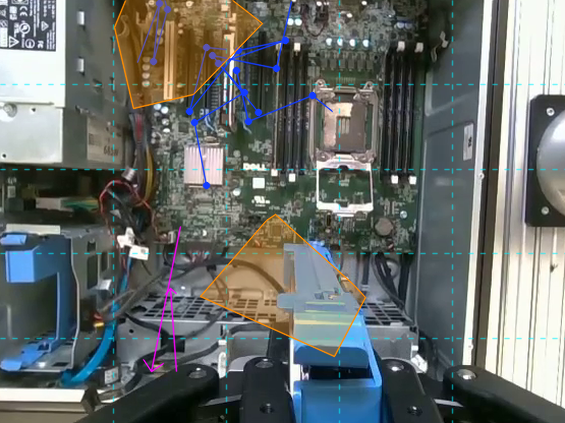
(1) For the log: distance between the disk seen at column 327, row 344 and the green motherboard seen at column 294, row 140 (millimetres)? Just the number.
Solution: 387
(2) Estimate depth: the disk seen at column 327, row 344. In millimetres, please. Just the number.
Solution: 102
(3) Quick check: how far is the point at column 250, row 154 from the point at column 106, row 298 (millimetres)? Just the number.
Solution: 218
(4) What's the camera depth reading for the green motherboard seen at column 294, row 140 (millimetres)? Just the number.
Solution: 470
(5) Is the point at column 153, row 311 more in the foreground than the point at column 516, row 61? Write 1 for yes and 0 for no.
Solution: 1
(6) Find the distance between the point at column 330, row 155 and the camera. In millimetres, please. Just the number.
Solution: 471
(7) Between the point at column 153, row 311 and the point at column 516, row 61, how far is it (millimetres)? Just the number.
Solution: 521
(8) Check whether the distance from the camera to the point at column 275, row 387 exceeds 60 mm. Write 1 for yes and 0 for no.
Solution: 1
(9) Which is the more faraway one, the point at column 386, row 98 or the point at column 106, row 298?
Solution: point at column 386, row 98
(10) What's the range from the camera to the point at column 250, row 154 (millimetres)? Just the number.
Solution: 472
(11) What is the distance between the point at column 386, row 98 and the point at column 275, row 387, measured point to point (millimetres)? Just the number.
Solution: 430
